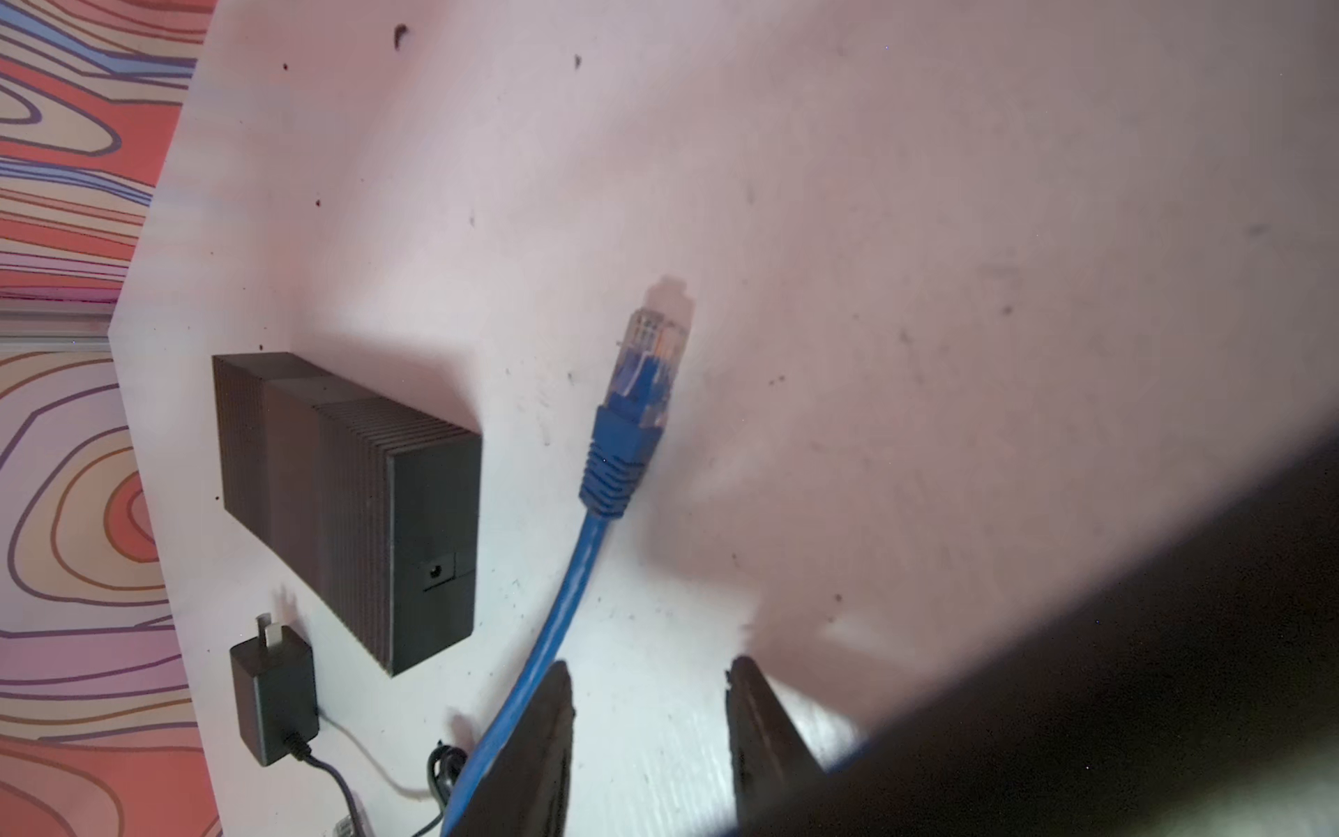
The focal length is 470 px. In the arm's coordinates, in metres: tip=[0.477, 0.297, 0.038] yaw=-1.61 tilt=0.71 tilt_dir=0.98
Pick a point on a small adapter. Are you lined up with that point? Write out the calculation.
Small adapter: pixel (272, 660)
Where the gripper would land, going straight down: (687, 637)
Error right in the image ≈ -0.231 m
Error up in the image ≈ -0.081 m
Image right, in the arm's axes = (cos(yaw), sin(yaw)) = (cos(-1.61), sin(-1.61)) = (-0.039, -0.999)
Image up, in the arm's axes = (-sin(yaw), cos(yaw)) = (0.999, -0.039)
Move = error right × image right + error up × image up = -0.231 × (-0.039, -0.999) + (-0.081) × (0.999, -0.039) = (-0.072, 0.234) m
Goal = tip + move = (0.477, 0.297) + (-0.072, 0.234) = (0.405, 0.531) m
Distance to move = √((-0.072)² + 0.234²) = 0.245 m
Lined up (within 0.02 m)? 0.245 ≥ 0.02, so no
